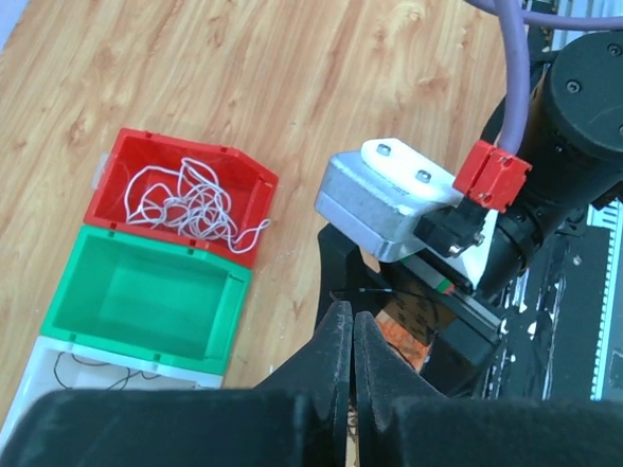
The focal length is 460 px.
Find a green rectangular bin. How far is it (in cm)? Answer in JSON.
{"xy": [150, 295], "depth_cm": 54.5}
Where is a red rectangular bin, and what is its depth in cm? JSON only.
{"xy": [142, 148], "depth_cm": 52.7}
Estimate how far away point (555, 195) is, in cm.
21.4
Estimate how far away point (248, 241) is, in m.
0.52
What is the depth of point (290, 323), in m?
0.54
